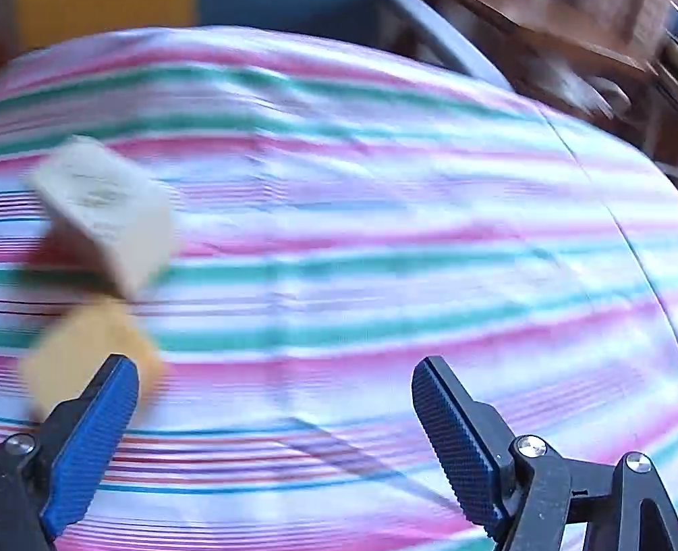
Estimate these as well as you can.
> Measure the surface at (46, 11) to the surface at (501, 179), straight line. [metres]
0.856 m
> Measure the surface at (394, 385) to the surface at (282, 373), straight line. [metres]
0.061 m
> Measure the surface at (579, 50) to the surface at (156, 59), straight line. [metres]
0.802 m
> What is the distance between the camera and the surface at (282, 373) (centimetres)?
21.5 cm
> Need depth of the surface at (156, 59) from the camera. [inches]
11.4 in
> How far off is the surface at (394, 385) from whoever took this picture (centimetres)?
22.2 cm
